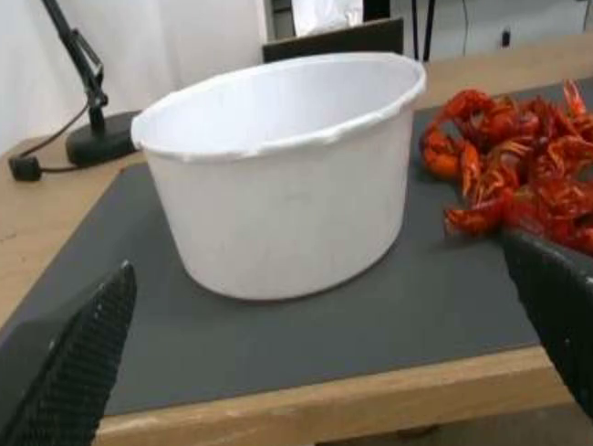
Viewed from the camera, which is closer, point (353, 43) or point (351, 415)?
point (351, 415)

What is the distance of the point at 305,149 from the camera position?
0.277 m

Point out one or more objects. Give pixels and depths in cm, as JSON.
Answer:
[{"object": "container", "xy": [285, 171], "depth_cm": 28.3}]

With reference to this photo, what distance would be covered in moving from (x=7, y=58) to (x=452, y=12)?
8.177ft

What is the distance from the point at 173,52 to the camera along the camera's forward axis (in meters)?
0.839

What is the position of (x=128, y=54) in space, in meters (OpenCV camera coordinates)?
(-0.323, -0.241, 0.837)

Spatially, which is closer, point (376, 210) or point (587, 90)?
point (376, 210)

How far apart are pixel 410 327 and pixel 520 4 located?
113.16 inches

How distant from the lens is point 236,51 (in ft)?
2.753

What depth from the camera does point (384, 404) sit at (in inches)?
10.04

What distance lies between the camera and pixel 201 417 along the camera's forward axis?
25.1 centimetres

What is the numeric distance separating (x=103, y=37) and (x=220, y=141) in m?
0.499

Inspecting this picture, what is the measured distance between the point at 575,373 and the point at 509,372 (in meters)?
0.121

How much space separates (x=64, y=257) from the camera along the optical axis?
0.419 metres

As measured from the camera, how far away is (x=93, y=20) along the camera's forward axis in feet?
2.663

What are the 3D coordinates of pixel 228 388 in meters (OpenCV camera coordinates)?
(-0.040, 0.073, 0.260)

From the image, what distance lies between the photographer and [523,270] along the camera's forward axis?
0.162 meters

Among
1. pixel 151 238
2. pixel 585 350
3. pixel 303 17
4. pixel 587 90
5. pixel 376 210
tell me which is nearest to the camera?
pixel 585 350
